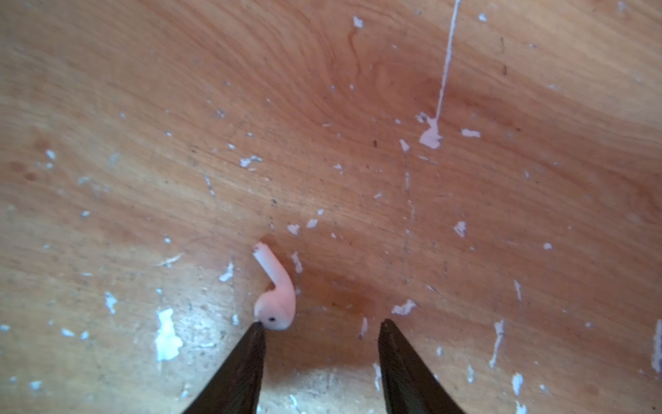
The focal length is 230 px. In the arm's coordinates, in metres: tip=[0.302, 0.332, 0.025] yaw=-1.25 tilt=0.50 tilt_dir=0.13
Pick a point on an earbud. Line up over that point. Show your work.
Earbud: at (277, 302)
Spot straight below the gripper: (318, 322)
Error right in the image ~ -0.018 m
Error up in the image ~ 0.010 m
Image right, in the arm's axes = (cos(yaw), sin(yaw)) = (cos(-1.25), sin(-1.25)) = (0.315, -0.949)
Image up, in the arm's axes = (-sin(yaw), cos(yaw)) = (0.949, 0.315)
Move = error right * image right + error up * image up = -0.018 * (0.315, -0.949) + 0.010 * (0.949, 0.315) = (0.004, 0.020) m
New position = tip + move = (0.302, 0.332) + (0.004, 0.020) = (0.306, 0.352) m
Length of the move = sqrt(0.004**2 + 0.020**2) = 0.02040 m
Already lined up (within 0.02 m)? 0.02040 >= 0.02, so no
